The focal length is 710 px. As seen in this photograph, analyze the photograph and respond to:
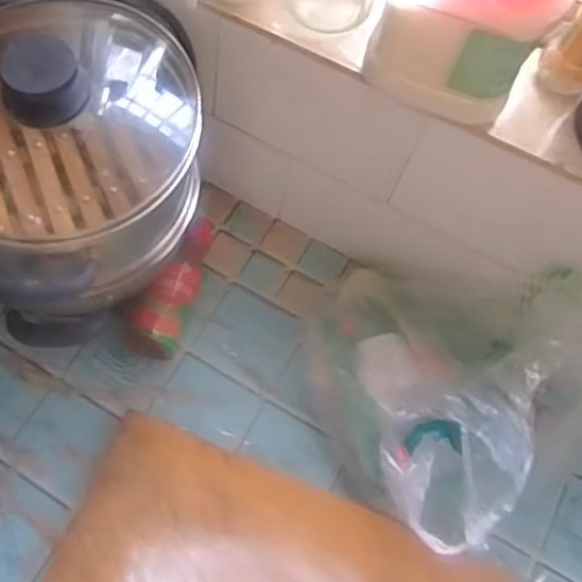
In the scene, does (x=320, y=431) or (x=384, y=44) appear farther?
(x=320, y=431)

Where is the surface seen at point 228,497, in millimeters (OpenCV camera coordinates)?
(-62, 201, 694)

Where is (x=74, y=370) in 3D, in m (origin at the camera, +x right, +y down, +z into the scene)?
(-0.234, 0.086, 0.746)

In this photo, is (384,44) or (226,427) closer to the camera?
(384,44)

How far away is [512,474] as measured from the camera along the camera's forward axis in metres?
0.542

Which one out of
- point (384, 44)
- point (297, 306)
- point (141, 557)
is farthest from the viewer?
point (297, 306)

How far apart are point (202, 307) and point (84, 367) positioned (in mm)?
146

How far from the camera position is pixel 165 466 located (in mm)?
694

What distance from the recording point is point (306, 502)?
70.8 cm

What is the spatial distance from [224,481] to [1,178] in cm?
36.4

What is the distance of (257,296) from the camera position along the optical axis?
80.9 centimetres

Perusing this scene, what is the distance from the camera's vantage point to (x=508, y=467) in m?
0.542

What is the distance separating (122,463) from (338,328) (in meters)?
0.256

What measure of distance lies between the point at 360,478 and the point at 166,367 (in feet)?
0.751

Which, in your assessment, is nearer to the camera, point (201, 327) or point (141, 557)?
point (141, 557)

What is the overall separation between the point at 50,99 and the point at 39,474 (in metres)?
0.382

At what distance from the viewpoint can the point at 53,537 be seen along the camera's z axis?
0.674 metres

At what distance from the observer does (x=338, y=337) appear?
29.06 inches

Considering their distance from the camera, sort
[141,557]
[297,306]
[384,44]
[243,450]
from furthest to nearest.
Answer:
[297,306]
[243,450]
[141,557]
[384,44]

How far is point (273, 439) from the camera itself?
744 mm

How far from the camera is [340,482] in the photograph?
729 millimetres

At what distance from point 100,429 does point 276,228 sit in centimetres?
30.7

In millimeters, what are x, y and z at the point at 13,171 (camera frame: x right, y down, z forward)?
(-263, -113, 640)
